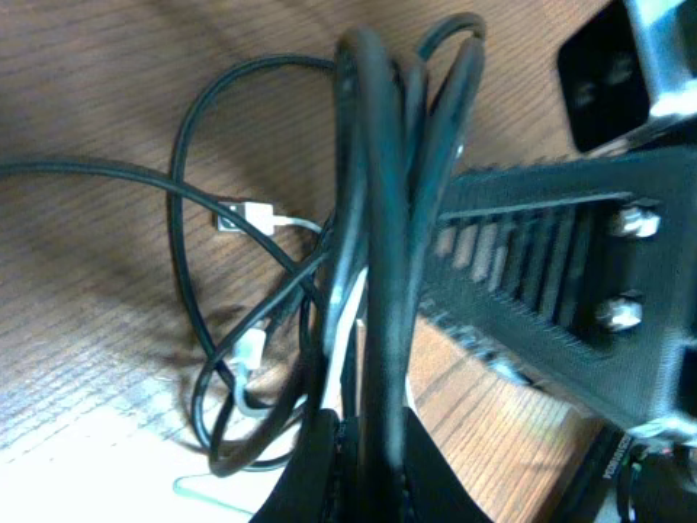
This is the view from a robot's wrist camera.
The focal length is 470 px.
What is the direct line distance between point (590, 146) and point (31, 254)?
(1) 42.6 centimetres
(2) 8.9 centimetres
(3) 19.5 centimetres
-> 3
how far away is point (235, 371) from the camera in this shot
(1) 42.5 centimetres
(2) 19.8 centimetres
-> 2
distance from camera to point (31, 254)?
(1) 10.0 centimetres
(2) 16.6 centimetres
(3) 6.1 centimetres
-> 2
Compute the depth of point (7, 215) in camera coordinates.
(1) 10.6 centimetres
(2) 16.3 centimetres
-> 2
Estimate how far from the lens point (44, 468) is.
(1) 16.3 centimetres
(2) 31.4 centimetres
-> 1
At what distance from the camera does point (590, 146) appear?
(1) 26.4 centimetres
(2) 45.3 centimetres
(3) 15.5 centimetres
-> 3
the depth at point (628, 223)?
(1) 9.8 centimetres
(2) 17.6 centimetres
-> 1
